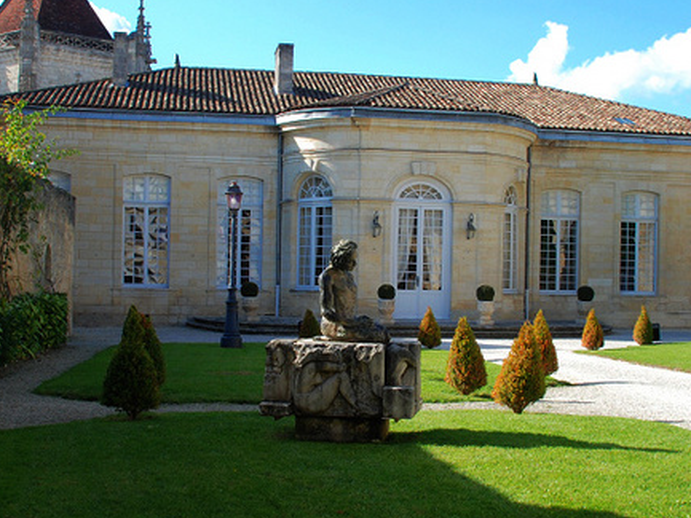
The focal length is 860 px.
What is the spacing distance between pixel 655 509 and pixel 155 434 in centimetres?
407

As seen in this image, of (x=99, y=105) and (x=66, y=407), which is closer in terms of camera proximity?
(x=66, y=407)

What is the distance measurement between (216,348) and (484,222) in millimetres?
9108

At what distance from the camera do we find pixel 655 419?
31.6 ft

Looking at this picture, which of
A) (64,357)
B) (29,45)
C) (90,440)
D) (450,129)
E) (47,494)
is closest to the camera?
(47,494)

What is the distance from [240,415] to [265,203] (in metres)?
15.6

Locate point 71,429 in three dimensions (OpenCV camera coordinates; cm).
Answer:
(-246, 153, 770)

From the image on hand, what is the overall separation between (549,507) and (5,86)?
38.7 m

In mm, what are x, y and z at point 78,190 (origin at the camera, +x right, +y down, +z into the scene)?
(-7276, -1874, 23354)

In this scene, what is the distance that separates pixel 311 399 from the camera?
7132 millimetres

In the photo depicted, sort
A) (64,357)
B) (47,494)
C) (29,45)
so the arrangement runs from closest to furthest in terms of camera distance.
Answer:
(47,494) → (64,357) → (29,45)

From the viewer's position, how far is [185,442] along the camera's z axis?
703cm

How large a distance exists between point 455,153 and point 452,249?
8.19 feet

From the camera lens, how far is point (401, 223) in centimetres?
2256

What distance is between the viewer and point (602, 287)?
25581mm

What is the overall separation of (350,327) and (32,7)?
3611 cm

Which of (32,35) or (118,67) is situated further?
(32,35)

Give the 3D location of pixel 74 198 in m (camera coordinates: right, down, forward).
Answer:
(-6.90, -1.54, 21.76)

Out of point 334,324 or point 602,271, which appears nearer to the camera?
point 334,324

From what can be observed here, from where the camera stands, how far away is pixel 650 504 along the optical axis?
5.43m

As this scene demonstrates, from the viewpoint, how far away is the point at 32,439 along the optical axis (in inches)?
284

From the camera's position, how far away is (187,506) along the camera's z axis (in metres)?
5.16

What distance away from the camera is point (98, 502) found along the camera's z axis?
520cm
